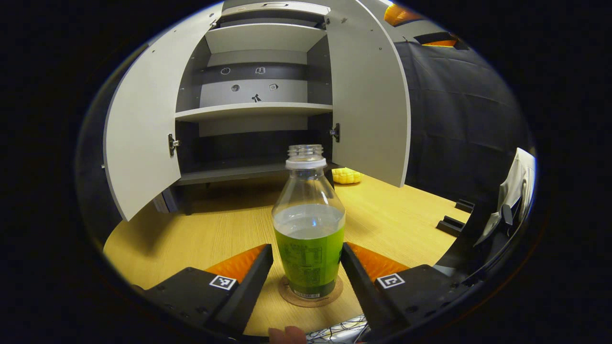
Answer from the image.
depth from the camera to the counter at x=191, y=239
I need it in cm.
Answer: 25.3
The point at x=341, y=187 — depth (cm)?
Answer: 56.2
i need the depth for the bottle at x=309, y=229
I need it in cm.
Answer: 10.7
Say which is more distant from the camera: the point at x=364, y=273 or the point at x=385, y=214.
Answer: point at x=385, y=214
